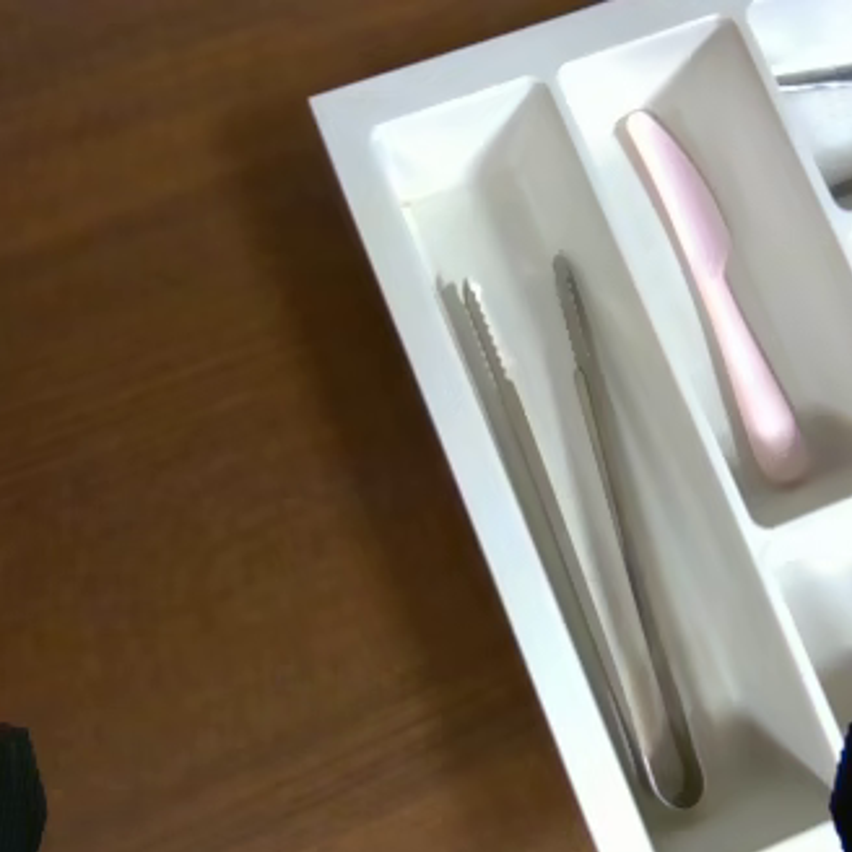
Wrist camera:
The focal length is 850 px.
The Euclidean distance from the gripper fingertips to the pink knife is 13.2 inches.
